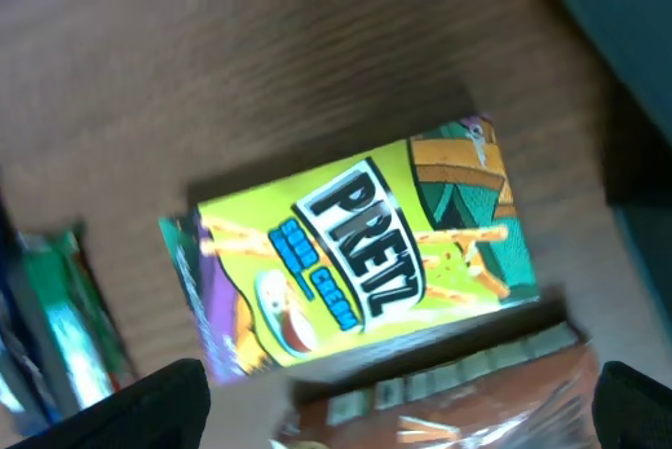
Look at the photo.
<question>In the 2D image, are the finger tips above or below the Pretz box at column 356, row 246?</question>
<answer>below</answer>
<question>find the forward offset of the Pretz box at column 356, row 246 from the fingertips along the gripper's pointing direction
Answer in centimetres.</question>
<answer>approx. 8.2 centimetres</answer>
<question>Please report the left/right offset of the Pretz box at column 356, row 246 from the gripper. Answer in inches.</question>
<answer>left 0.7 inches</answer>
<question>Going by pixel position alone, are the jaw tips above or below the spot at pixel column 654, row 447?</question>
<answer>above</answer>
